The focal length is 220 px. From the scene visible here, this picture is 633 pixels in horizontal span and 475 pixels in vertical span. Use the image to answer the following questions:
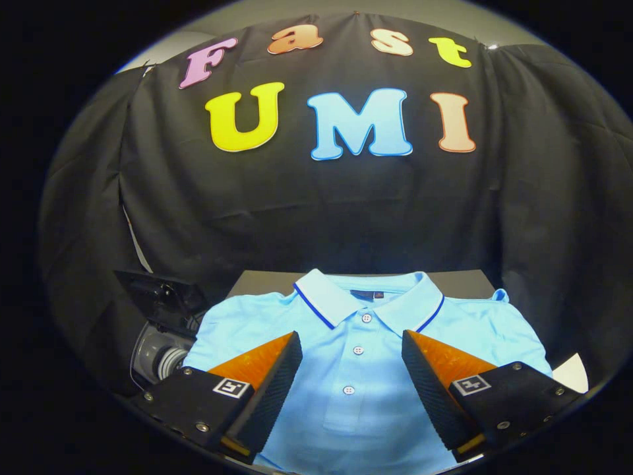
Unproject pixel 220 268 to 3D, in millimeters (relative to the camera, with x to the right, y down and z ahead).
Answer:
(-438, 153, 901)

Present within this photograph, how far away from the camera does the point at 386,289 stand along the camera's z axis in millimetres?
244

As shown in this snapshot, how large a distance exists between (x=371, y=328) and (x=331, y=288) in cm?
7.4

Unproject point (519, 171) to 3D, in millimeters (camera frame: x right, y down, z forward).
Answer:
(690, -289, 467)

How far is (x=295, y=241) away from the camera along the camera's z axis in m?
0.863

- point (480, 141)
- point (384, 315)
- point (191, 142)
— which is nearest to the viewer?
point (384, 315)

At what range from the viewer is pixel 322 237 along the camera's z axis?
0.850m

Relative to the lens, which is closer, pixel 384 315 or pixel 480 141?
pixel 384 315

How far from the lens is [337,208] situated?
0.792 meters

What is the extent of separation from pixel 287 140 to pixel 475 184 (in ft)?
2.421

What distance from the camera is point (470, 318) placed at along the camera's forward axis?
0.168 m

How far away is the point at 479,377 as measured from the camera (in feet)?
0.172

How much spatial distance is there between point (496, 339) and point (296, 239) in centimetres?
77.7

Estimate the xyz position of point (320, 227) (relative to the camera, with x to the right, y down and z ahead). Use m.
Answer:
(0.013, -0.045, 0.832)

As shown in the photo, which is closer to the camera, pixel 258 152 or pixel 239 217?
pixel 258 152

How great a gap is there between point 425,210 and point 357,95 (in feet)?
1.841

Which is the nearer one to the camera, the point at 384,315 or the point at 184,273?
the point at 384,315

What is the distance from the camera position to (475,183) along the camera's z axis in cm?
64.7

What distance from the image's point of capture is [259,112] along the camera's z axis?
2.173ft

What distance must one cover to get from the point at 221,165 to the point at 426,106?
2.631 feet

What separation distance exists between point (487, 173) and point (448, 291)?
72.3cm

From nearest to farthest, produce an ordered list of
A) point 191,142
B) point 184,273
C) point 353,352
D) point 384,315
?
point 353,352, point 384,315, point 191,142, point 184,273

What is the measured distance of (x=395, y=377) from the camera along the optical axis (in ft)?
0.442
